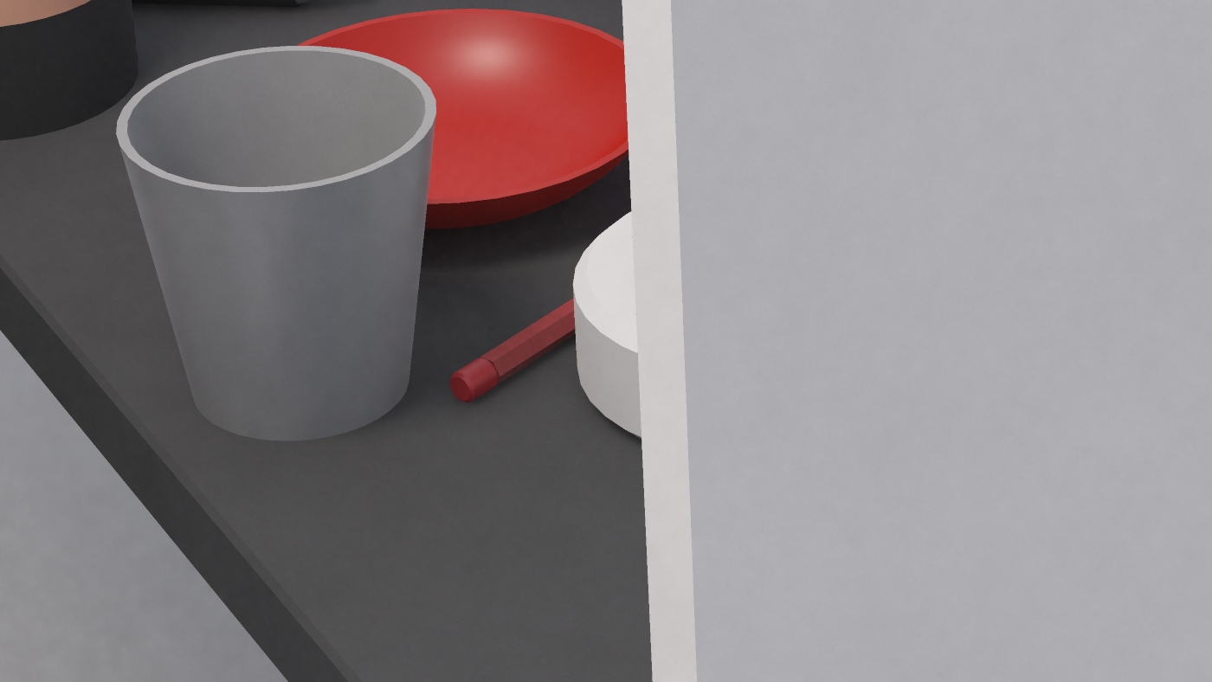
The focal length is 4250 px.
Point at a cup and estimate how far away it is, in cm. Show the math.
Location: (286, 260)
Edge pixels: (255, 48), (365, 424)
Size in pixels = sqrt((365 - 255)^2 + (424 - 48)^2) = 392 px
Real size ≈ 11.3 cm
Depth = focal length * real size / size in pixels = 4250 * 11.3 / 392 = 122.5 cm
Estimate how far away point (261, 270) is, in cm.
115.3
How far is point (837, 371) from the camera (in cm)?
83.5
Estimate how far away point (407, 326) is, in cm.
119.4
